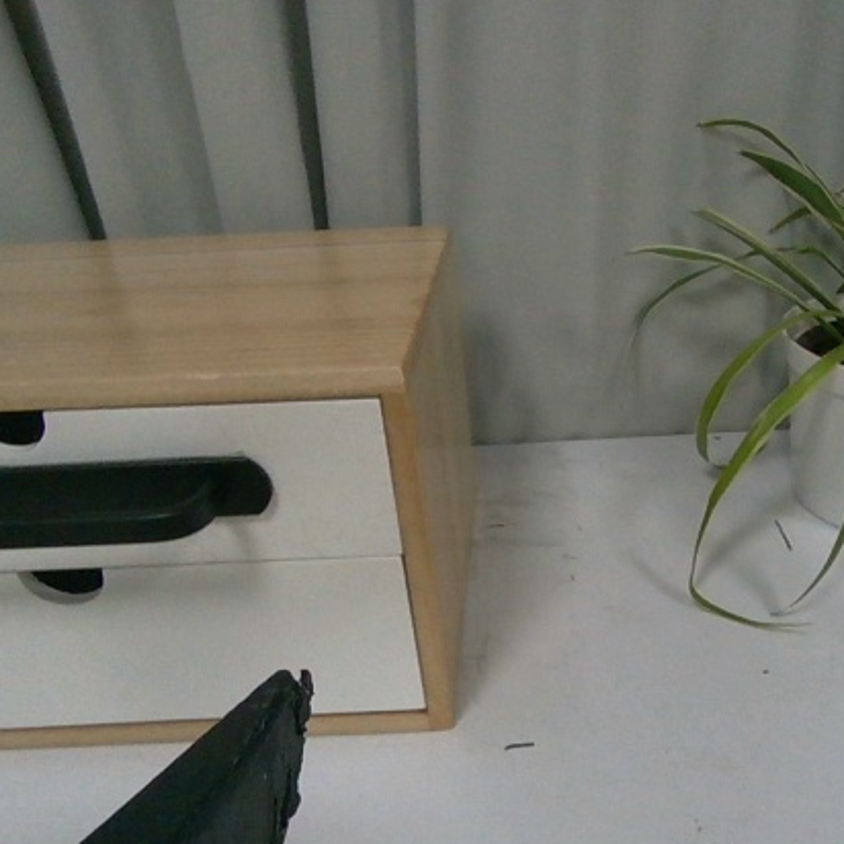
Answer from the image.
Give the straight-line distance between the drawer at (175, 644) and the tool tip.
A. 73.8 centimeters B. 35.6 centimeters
B
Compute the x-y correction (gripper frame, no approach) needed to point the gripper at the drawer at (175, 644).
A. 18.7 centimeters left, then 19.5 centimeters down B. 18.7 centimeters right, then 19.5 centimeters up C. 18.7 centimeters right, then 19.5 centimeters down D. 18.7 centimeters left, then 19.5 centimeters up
A
